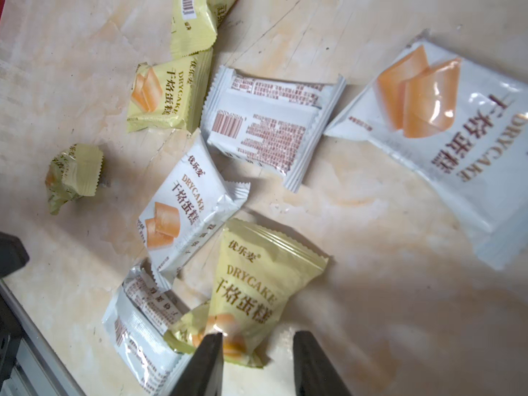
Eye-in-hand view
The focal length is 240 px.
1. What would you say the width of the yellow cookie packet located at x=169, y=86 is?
44 millimetres
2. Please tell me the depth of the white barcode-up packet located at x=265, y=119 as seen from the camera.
131 millimetres
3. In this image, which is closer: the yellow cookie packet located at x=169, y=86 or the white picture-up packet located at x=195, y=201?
the white picture-up packet
